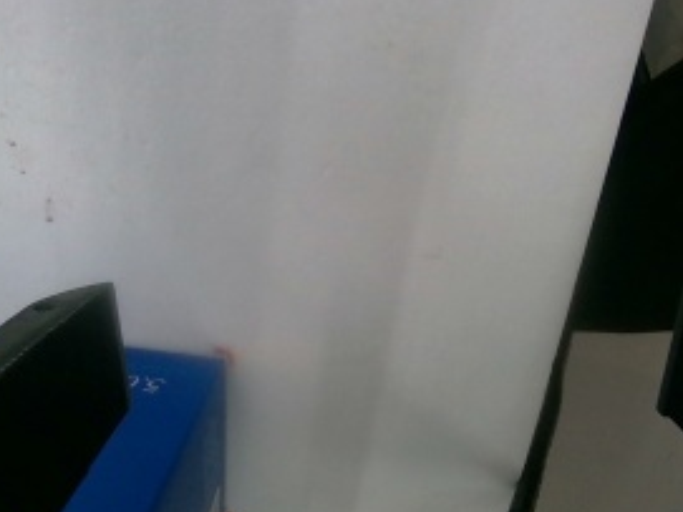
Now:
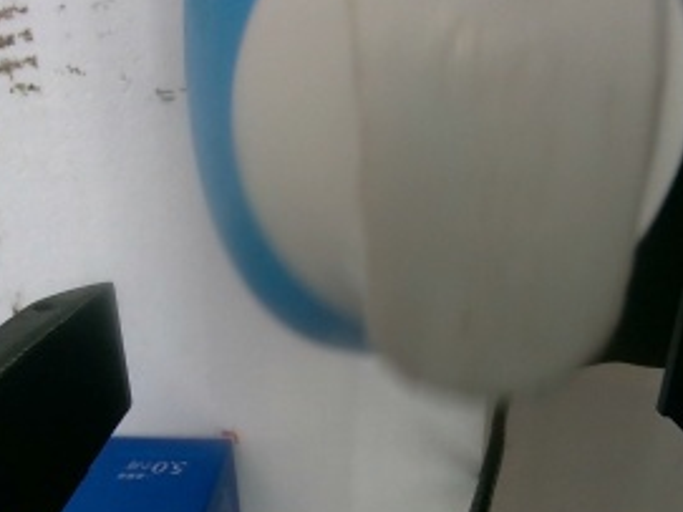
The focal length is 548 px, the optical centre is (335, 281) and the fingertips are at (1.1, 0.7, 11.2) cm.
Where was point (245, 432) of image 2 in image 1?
[243, 352]
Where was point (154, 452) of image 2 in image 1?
[131, 365]
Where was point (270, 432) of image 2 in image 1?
[273, 356]
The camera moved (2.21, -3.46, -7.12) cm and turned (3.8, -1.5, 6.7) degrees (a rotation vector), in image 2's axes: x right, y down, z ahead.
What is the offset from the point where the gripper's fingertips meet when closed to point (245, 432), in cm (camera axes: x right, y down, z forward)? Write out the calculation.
In image 1: (243, 352)
Lens distortion: small
Corrected for the turn = (243, 352) rotated by (-3.8, 1.5, -6.7) degrees = (268, 398)
Disparity in y = 398 - 432 = -34 px
Pixels from centre = 398 - 281 = 117 px
Depth = (focal length · move down - pixels from centre · move ahead) / disparity = (548 · (-3.46) - 117 · (-7.12)) / (-34) = (-1896.08 - (-833.04)) / (-34) = -1063.04 / (-34) = 31.3 cm
Right of the camera = (x - centre x) · depth / focal length = (245 - 335) · 31.3 / 548 = -5.1 cm
Down from the camera = (y - centre y) · depth / focal length = (432 - 281) · 31.3 / 548 = 8.6 cm
From the fingertips = (right, down, depth) - fingertips = (-5.1, 8.6, 31.3) - (1.1, 0.7, 11.2) = (-6.2, 7.9, 20.1) cm
Is that point where the fingertips would close? no
